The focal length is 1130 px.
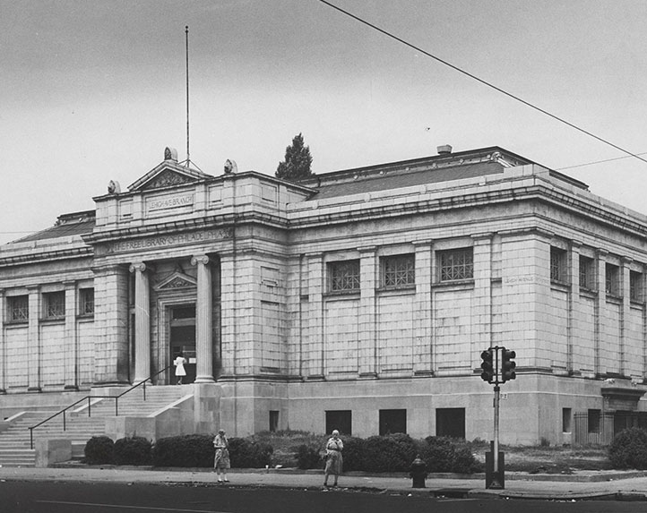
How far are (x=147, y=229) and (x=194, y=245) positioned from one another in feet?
9.62

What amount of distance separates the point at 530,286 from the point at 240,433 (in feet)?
47.7

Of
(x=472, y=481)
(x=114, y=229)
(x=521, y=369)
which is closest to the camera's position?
(x=472, y=481)

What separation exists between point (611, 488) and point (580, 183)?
29700mm

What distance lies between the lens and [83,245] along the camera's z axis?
6036 cm

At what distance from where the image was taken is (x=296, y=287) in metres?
52.9

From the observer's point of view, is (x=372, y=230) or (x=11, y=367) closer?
(x=372, y=230)

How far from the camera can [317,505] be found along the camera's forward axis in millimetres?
24922

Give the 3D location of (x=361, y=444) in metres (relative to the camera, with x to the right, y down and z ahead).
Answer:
(1.22, 6.04, 35.97)

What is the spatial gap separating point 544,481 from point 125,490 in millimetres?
12000

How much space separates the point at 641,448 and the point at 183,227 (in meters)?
24.9

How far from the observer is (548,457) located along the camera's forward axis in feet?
131

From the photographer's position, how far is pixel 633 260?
53.7 m

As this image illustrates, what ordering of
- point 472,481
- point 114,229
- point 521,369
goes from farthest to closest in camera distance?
point 114,229 > point 521,369 > point 472,481

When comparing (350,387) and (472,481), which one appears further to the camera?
(350,387)

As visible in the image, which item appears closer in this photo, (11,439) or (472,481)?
(472,481)

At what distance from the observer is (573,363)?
48.3m

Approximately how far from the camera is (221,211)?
5189 cm

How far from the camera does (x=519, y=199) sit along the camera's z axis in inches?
1809

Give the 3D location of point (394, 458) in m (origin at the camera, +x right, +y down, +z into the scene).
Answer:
(2.24, 6.36, 35.17)

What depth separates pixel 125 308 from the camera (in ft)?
183

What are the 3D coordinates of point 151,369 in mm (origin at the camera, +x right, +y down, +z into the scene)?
(-8391, 5523, 55045)

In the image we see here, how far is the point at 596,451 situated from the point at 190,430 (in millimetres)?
17490
